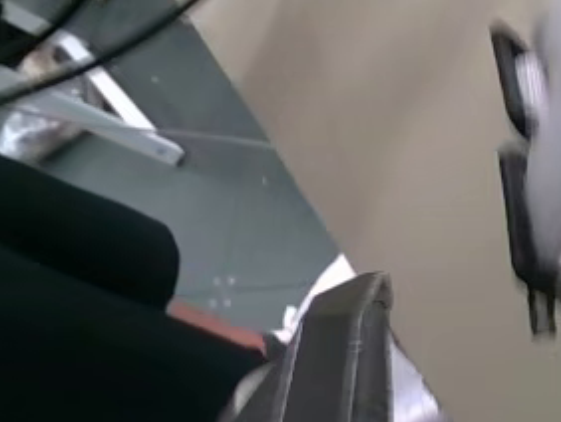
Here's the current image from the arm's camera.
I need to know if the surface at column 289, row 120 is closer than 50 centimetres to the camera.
yes
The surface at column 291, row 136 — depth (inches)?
about 10.8 inches
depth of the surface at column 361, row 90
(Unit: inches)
about 10.1 inches
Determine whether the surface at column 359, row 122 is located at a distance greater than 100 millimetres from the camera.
yes
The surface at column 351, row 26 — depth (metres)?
about 0.270 metres
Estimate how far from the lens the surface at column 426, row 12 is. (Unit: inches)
about 9.6 inches
